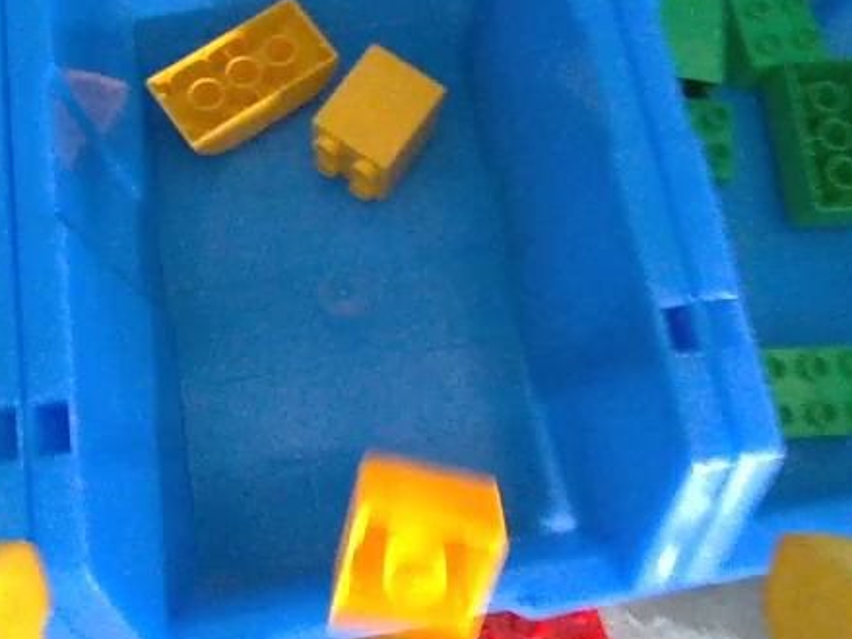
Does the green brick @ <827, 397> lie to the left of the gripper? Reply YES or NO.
NO
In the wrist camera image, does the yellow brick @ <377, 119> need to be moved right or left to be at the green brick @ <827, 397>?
right
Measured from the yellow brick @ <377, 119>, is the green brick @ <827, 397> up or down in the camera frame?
down
